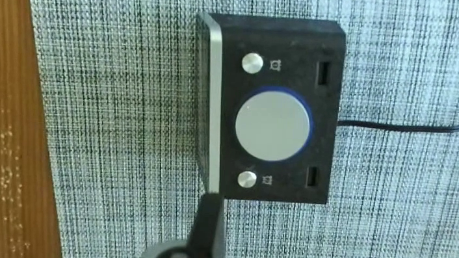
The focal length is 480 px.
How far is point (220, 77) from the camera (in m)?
0.249
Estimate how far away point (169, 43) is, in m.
0.302
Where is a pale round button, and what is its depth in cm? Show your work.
Position in the image: (274, 125)
Opposite edges: (235, 126), (311, 126)
Size in pixels = 311 - 235 = 76 px
True size ≈ 4.2 cm
Distance from the camera = focal length × true size / size in pixels = 480 × 4.2 / 76 = 26.5 cm
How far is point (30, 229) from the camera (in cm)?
35.7
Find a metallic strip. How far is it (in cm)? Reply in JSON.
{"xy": [215, 99], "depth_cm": 25.4}
